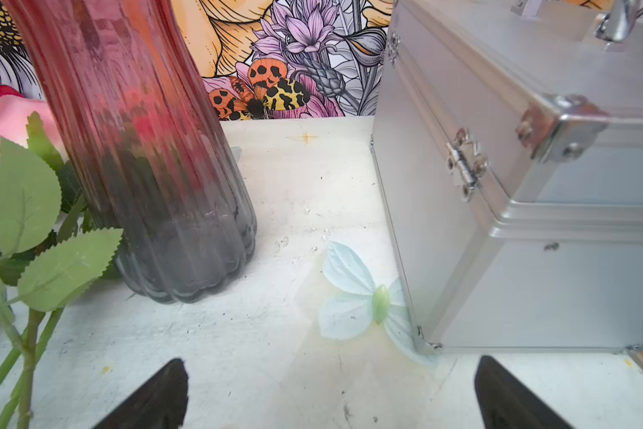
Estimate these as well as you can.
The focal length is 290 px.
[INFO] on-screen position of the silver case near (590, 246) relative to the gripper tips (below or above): Above
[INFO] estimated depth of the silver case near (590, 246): 12.4 centimeters
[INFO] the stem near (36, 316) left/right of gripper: Left
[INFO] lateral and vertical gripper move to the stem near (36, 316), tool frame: 17.6 centimeters left / 4.3 centimeters down
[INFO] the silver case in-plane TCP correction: 11.1 centimeters right / 1.8 centimeters up
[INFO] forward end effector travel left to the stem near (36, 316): 6.2 centimeters
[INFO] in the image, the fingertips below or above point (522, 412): Above
